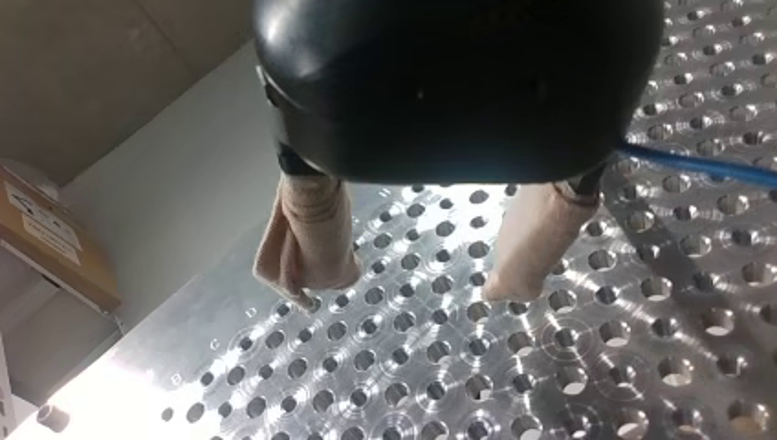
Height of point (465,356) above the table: 0.0 cm.
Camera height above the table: 15.9 cm.
